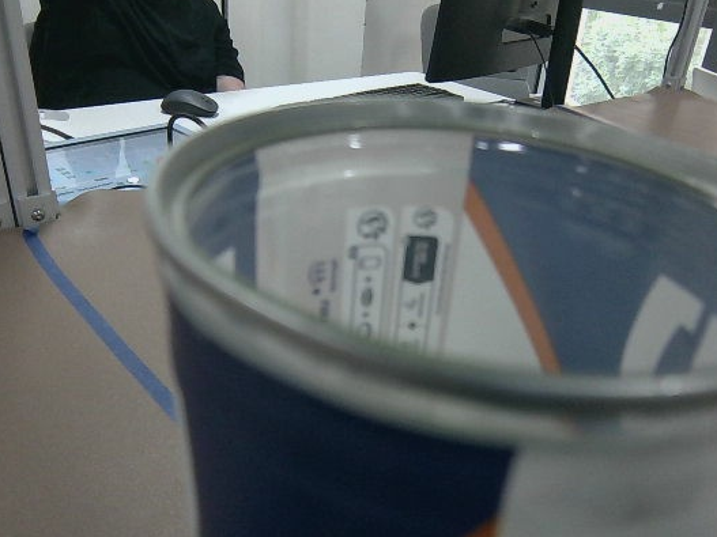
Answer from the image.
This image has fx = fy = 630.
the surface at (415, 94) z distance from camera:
55.0 in.
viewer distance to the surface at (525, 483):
4.4 in.
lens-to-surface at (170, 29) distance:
55.0 in.
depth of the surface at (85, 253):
19.2 in.
